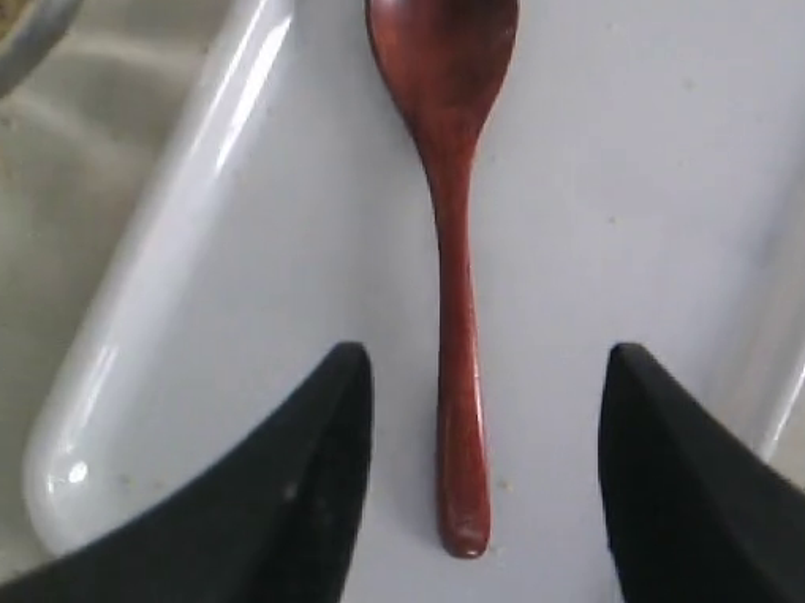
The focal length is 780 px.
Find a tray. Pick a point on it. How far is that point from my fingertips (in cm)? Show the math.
Where the fingertips would meet: pixel (492, 398), depth: about 12.0 cm
Tray: pixel (737, 30), depth: about 24.1 cm
Forward = object depth - fingertip depth = 24.1 - 12.0 = 12.1 cm
Right of the fingertips: about 7.5 cm
Down from the fingertips: about -8.1 cm
Straight-line distance = sqrt(forward^2 + right^2 + down^2) = sqrt(12.1^2 + 7.5^2 + (-8.1)^2) = 16.4 cm
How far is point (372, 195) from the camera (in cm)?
22.5
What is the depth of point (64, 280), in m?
0.214
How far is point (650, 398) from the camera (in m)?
0.098
